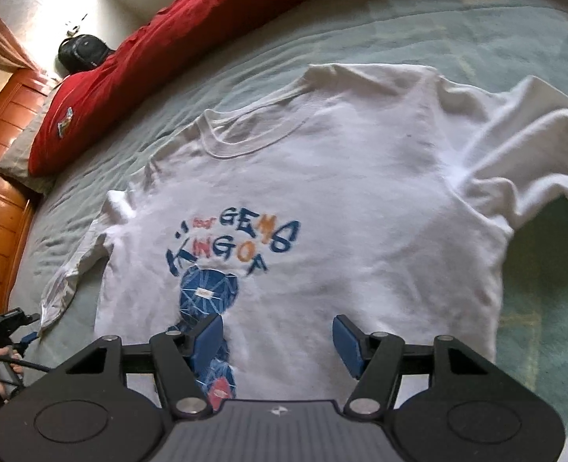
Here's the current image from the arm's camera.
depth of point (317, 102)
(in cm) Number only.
25.5
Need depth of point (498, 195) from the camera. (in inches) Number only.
5.5
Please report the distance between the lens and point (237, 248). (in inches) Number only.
9.1
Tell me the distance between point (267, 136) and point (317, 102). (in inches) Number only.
2.3
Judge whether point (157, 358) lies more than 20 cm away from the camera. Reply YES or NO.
NO.
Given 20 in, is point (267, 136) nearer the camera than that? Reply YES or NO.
YES.
